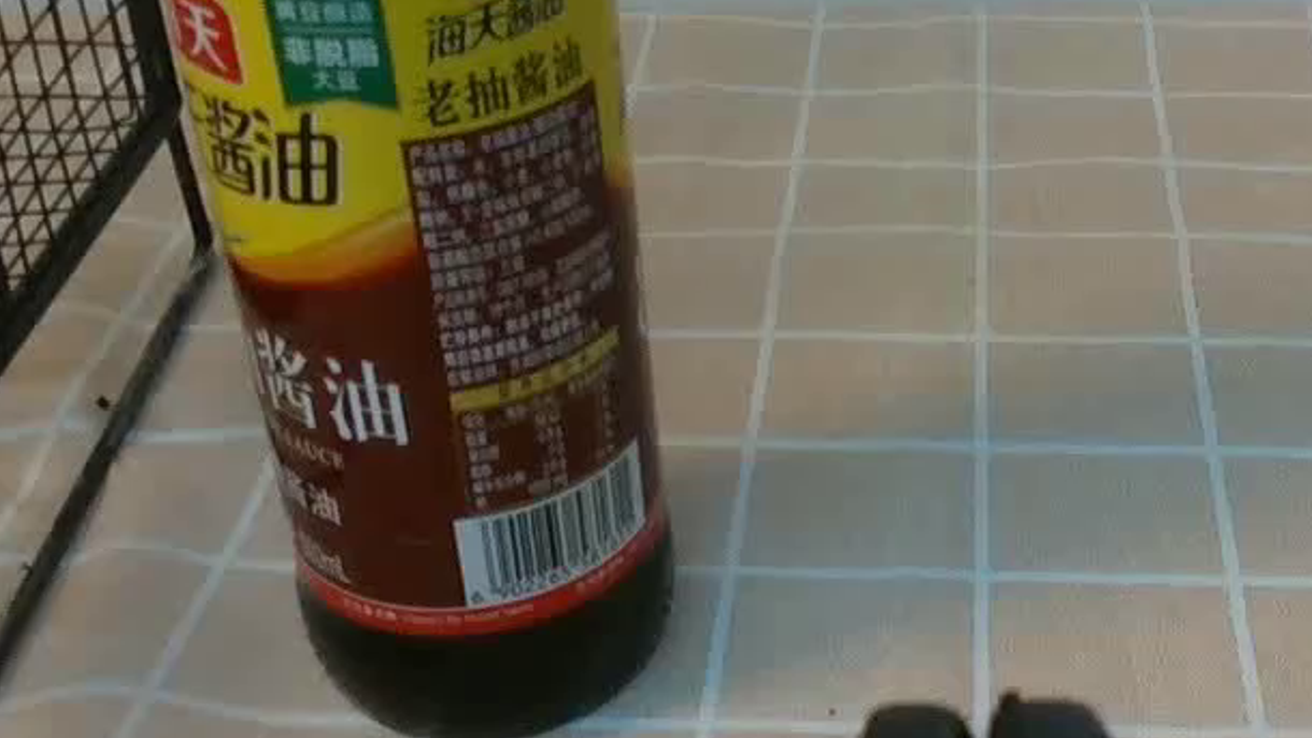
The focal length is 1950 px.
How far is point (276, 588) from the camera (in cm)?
37.2
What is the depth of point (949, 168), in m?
0.500
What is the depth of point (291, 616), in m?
0.363
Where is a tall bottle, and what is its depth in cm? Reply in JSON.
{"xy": [403, 181], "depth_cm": 25.0}
